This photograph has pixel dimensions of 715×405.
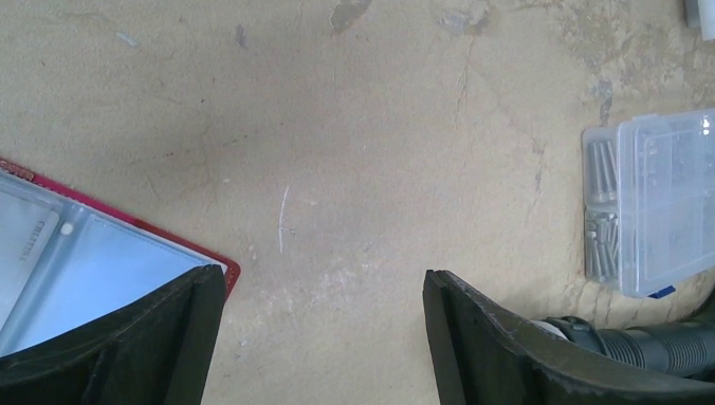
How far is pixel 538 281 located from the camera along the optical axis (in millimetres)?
356

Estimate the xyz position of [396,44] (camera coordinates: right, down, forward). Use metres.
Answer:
(0.023, -0.095, 0.274)

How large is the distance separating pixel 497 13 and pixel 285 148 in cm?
18.0

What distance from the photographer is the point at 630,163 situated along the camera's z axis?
0.33 metres

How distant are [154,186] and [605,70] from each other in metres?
0.35

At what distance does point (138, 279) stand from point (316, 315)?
10.1cm

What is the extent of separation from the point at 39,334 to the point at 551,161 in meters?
0.34

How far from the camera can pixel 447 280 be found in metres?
0.13

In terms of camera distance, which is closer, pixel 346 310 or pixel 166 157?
pixel 166 157

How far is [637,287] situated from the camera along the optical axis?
344 millimetres

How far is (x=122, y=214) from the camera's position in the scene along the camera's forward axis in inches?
8.23

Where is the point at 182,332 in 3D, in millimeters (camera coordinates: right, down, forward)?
(-43, 32, 109)

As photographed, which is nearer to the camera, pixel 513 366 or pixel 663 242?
pixel 513 366

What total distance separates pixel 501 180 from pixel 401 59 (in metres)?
0.12

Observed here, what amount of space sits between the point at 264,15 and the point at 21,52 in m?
0.11

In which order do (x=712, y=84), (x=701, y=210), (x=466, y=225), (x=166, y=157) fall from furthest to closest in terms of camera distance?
(x=712, y=84) → (x=701, y=210) → (x=466, y=225) → (x=166, y=157)

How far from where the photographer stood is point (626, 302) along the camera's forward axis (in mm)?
417

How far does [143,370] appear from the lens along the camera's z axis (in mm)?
88

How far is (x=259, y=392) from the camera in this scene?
0.823 feet

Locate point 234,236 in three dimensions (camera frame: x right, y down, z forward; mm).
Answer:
(-65, 18, 236)

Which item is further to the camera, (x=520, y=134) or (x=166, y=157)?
(x=520, y=134)

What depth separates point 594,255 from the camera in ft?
1.22

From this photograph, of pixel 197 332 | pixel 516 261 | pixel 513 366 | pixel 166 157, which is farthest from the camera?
pixel 516 261
